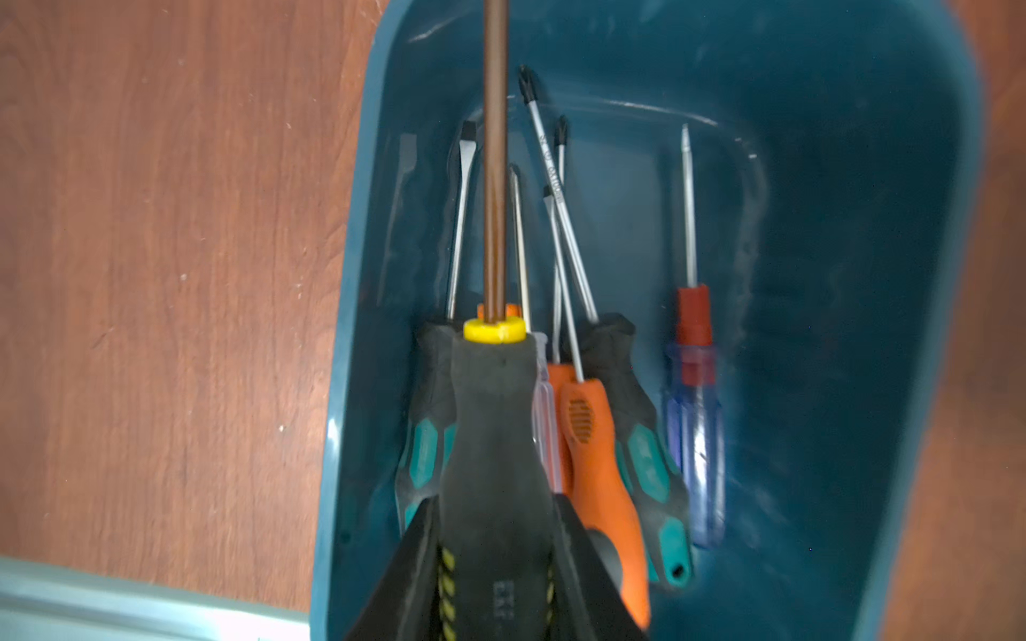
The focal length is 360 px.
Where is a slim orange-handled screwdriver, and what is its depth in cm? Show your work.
Pixel: (600, 499)
Edge pixels: (557, 417), (608, 404)
Size in pixels = sqrt((608 - 557)^2 + (417 - 404)^2) = 53 px
True size ≈ 1.9 cm
Depth = focal length * true size / size in pixels = 360 * 1.9 / 53 = 12.9 cm
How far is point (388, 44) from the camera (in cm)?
9.7
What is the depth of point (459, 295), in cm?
16.4
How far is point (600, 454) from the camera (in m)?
0.129
